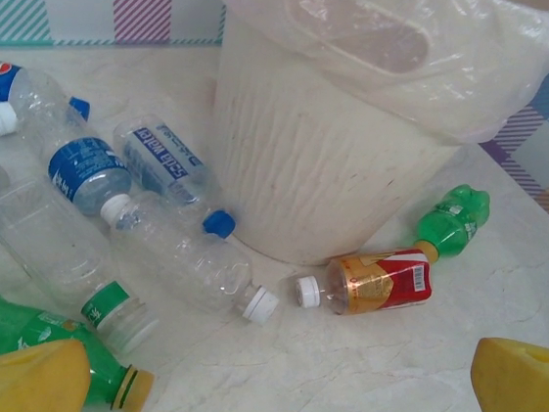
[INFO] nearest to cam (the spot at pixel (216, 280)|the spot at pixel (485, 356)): The spot at pixel (485, 356).
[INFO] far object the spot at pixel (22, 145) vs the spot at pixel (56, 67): The spot at pixel (56, 67).
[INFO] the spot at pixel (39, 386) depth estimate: 7.4 centimeters.
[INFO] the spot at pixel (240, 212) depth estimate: 39.1 centimeters.
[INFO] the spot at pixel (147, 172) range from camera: 39.1 centimeters.
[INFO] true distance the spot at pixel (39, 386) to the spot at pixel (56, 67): 54.9 centimeters.
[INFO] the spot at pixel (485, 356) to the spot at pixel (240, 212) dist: 31.6 centimeters.
